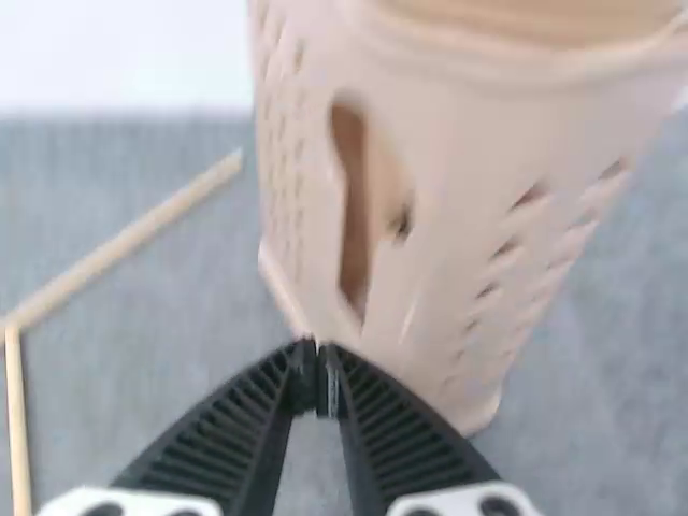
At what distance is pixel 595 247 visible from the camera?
306 millimetres

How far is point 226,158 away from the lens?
1.081 feet

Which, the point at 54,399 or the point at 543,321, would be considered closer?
the point at 54,399

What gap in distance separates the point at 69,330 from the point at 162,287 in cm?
4.6

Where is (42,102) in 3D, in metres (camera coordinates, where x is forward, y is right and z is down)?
(0.354, -0.228, -0.114)

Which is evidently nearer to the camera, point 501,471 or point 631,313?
point 501,471

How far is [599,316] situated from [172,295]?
229 mm

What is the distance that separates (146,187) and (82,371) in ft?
0.420

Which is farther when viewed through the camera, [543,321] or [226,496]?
[543,321]

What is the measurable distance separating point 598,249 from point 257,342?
21.6 centimetres

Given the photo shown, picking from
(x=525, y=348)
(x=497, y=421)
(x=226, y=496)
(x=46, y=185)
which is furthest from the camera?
(x=46, y=185)

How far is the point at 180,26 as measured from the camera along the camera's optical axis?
34.0cm

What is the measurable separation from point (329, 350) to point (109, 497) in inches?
2.31

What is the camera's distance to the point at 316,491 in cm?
18.9

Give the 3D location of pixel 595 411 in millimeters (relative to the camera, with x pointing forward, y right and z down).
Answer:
(228, 112, 71)

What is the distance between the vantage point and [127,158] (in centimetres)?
32.0

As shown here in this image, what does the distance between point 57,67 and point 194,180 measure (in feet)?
0.460

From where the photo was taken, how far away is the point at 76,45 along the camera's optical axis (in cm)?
33.5

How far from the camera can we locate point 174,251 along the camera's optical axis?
26.9 cm

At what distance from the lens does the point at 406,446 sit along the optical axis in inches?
3.48

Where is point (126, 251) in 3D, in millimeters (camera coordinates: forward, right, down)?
(265, -125, -4)

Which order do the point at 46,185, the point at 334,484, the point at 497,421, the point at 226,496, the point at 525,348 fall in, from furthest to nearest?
the point at 46,185, the point at 525,348, the point at 497,421, the point at 334,484, the point at 226,496

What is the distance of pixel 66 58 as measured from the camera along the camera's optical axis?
34.0cm
